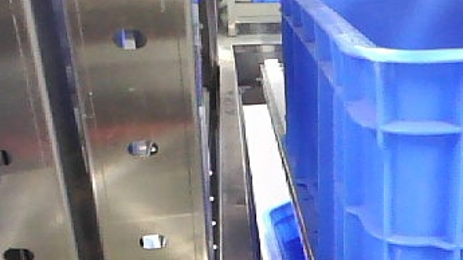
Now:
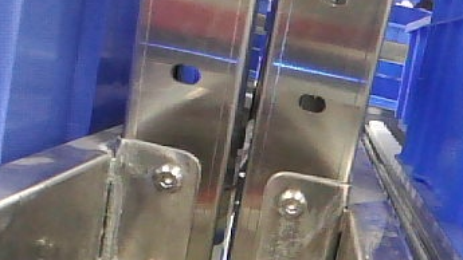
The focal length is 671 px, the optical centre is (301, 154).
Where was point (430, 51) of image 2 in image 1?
[289, 45]
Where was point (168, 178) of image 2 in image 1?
out of view
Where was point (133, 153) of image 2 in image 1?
out of view
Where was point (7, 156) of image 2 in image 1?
out of view
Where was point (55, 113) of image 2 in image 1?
out of view
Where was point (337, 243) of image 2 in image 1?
out of view
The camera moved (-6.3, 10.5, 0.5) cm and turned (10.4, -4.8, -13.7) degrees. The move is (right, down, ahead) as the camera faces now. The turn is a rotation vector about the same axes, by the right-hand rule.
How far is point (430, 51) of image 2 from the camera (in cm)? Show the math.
Match in image 1: (289, 45)
Lens distortion: small
Corrected for the turn = (289, 45) rotated by (-10.4, 4.8, 13.7) degrees = (356, 173)
Parallax in y = 173 - 51 = 122 px
Pixels from centre = 173 - 154 = 19 px
Depth = (focal length * move down - pixels from centre * move ahead) / parallax = (671 * 10.5 - 19 * 0.5) / 122 = (7045.5 - 9.5) / 122 = 7036 / 122 = 57.7 cm
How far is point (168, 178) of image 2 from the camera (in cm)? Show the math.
Match in image 1: out of view, so can't triangulate
Estimated depth ~ 30.6 cm
